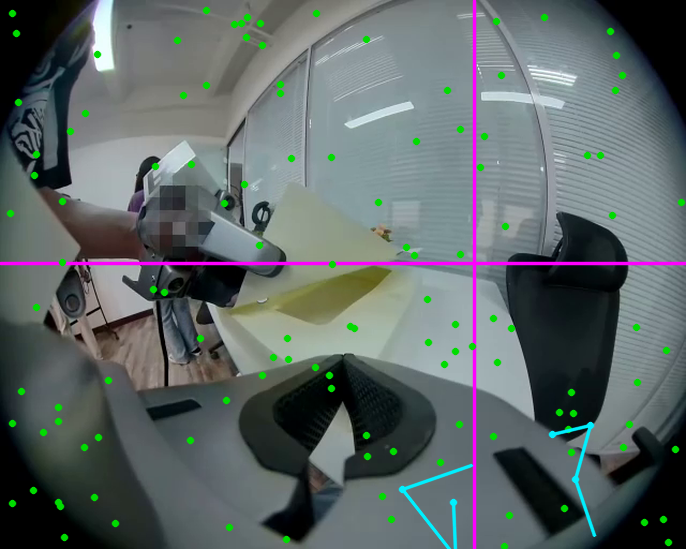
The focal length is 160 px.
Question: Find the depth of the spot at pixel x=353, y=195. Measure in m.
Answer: It's 0.700 meters away.

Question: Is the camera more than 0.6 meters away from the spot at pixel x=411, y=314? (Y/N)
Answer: N

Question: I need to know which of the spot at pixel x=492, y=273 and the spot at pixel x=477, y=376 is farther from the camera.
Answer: It's the spot at pixel x=492, y=273.

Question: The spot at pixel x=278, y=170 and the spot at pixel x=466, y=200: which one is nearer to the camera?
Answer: The spot at pixel x=466, y=200, I think.

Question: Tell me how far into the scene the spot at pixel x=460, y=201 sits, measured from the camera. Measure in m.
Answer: 0.450 meters or so.

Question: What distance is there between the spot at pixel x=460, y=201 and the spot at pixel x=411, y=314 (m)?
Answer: Close to 0.444 meters.

